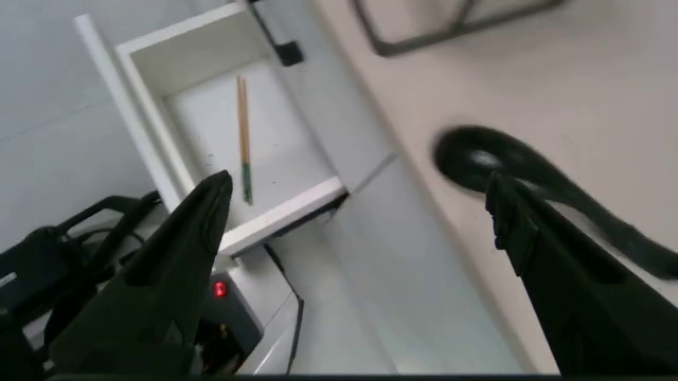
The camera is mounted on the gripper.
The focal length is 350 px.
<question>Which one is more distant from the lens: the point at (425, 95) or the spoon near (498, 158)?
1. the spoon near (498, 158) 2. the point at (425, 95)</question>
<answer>2.</answer>
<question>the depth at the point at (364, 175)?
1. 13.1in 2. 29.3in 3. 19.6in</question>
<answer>1.</answer>
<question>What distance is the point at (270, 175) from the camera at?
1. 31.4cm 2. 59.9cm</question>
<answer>2.</answer>
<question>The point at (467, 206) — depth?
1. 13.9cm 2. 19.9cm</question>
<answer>2.</answer>
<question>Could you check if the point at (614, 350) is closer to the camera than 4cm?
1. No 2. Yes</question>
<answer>1.</answer>
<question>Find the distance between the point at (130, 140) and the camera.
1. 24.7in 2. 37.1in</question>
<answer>2.</answer>
